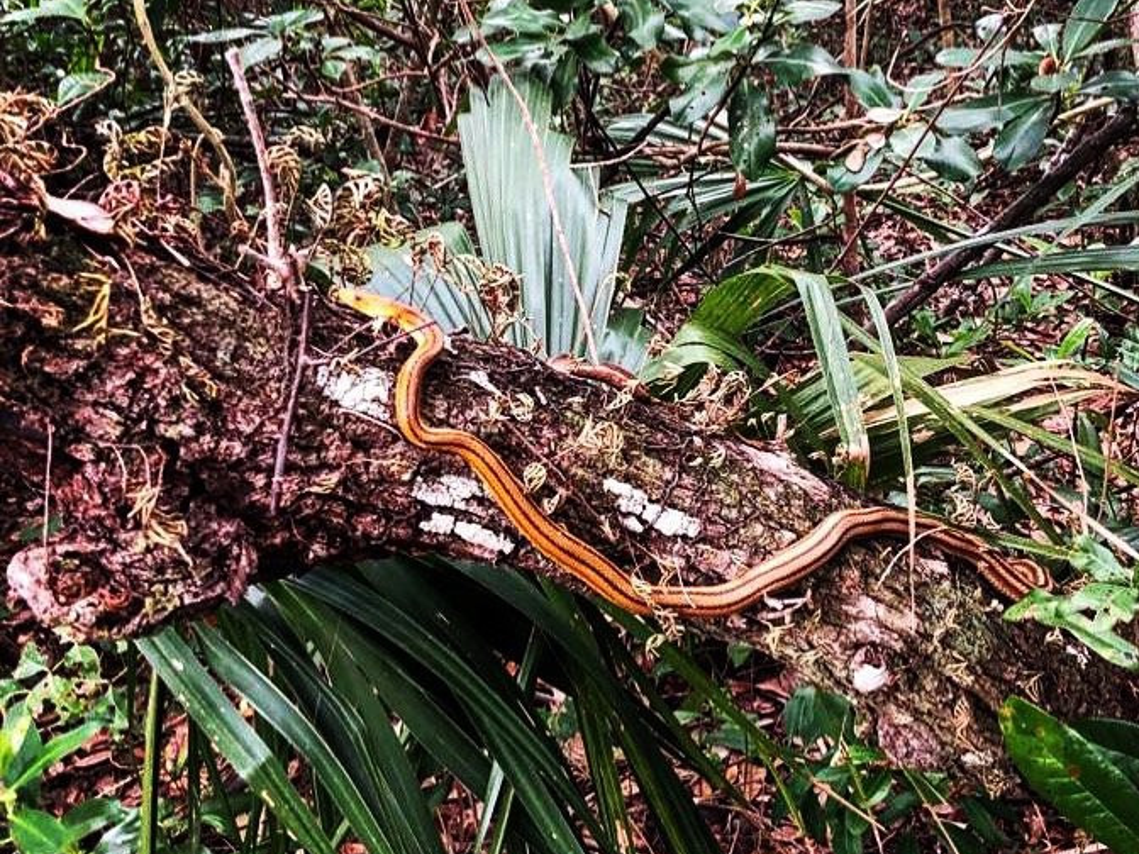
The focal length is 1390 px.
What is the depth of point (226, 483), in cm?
106.1
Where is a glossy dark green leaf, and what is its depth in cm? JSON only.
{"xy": [1085, 787], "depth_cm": 100.0}
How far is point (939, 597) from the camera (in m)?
1.189
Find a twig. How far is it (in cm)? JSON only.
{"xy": [1016, 212], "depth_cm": 179.7}
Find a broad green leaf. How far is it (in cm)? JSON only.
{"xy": [263, 773], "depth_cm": 115.2}
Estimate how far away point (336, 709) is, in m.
1.289
